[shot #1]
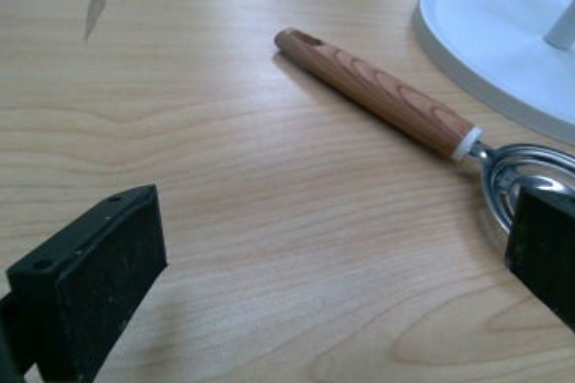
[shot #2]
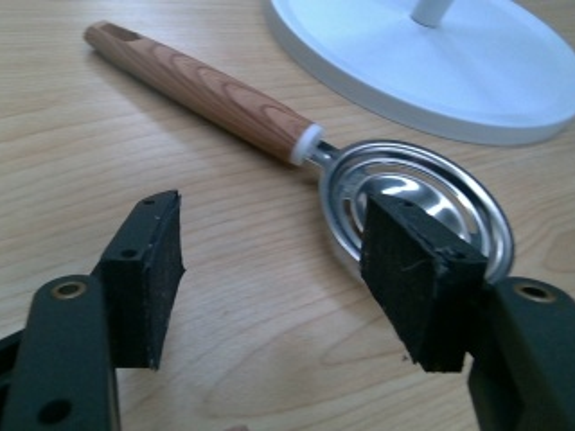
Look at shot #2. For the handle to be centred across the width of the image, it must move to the right.
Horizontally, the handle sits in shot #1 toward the right.
